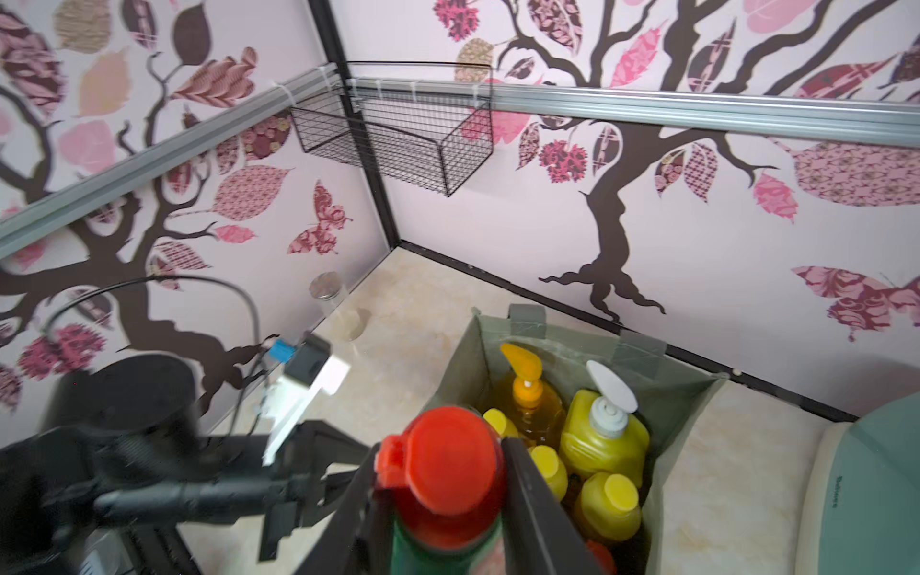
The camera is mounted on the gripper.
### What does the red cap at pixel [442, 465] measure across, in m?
0.028 meters

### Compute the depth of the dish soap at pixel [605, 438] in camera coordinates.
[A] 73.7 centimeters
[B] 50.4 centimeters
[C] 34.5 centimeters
C

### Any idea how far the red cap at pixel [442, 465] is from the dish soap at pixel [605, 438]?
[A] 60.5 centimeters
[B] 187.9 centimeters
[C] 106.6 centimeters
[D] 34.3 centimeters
D

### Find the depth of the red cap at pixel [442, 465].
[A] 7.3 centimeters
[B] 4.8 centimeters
A

